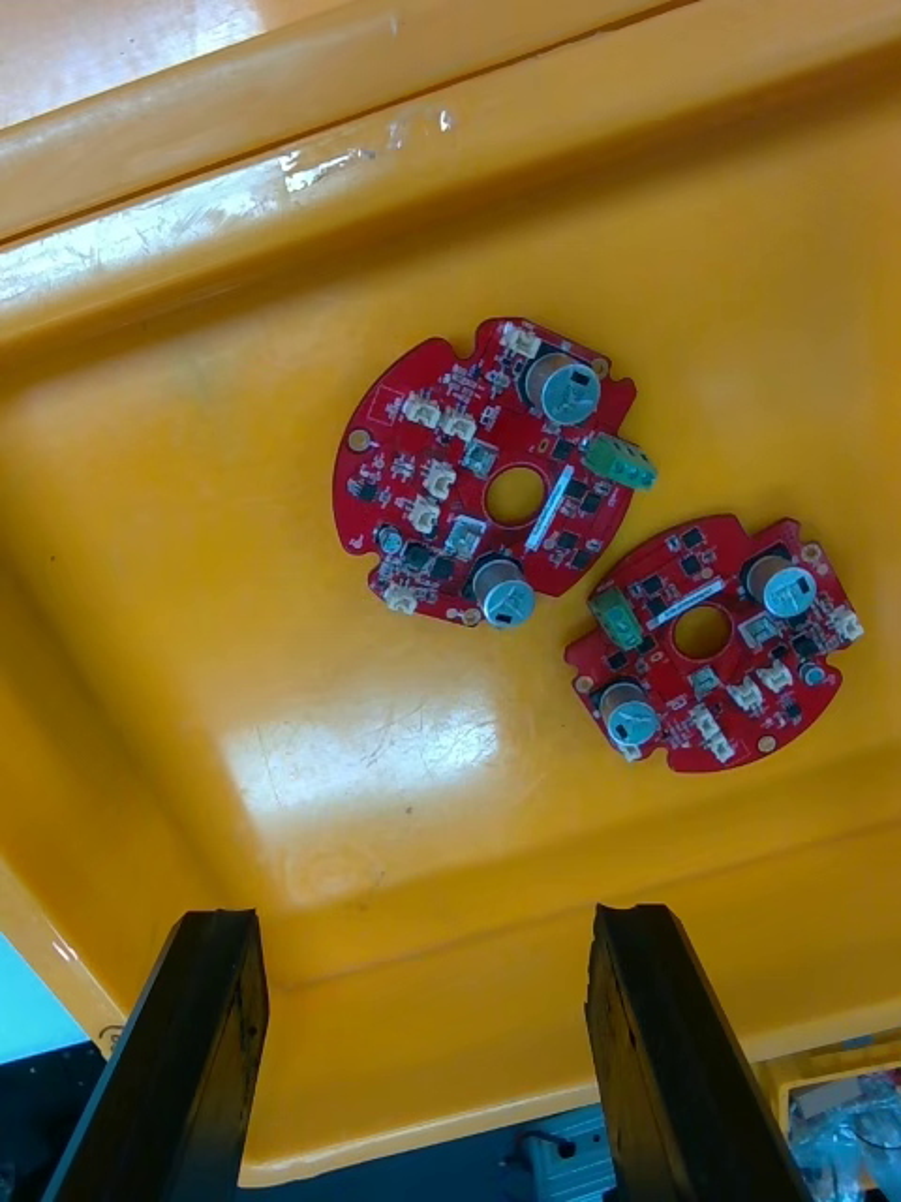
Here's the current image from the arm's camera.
Which would be easier to squeeze onto a nearly full shelf, the silver cylinder at column 502, row 594 or the circuit board at column 779, row 611?
the silver cylinder
Would it be wrong to call the circuit board at column 779, row 611 the smaller one compared with the silver cylinder at column 502, row 594?
yes
Turning the image 90 degrees clockwise, in which half would the circuit board at column 779, row 611 land, bottom or top?
bottom
If the circuit board at column 779, row 611 were pushed sideways toward the image's nearest edge, would it go right or left?
right
